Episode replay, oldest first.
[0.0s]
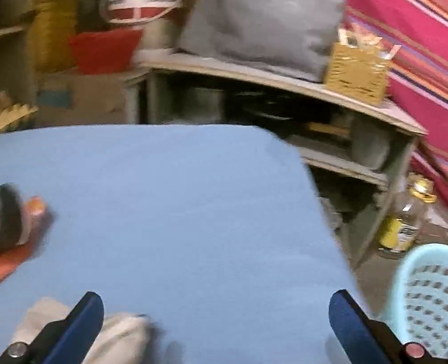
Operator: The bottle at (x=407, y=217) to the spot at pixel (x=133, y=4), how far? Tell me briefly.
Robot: Somewhere around 123.7 cm.
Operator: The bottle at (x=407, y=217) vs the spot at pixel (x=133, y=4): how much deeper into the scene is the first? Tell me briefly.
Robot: Just about 14.0 cm.
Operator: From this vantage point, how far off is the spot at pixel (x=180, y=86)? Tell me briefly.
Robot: I'd say 82.8 cm.
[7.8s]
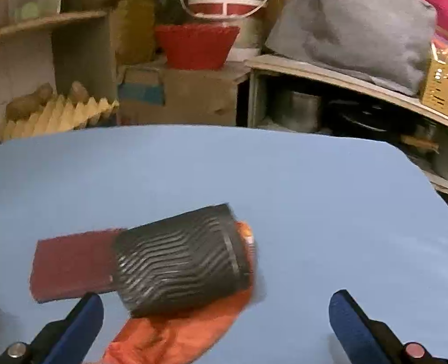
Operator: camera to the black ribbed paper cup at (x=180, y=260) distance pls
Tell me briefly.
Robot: I'd say 13.9 cm.
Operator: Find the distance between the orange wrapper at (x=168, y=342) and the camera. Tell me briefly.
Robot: 13.8 cm from the camera.
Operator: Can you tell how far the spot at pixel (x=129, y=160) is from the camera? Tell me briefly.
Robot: Looks like 32.1 cm.
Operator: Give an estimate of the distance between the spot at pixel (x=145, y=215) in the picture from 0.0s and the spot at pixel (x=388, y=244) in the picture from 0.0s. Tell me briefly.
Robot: ~100.6 cm
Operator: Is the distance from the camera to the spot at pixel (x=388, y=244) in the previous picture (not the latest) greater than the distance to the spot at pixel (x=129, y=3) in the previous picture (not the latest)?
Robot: yep
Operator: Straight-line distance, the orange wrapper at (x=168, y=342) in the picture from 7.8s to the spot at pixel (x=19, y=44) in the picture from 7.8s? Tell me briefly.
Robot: Around 87.4 cm.
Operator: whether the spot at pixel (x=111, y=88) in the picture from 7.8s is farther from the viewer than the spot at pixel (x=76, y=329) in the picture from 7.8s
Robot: yep
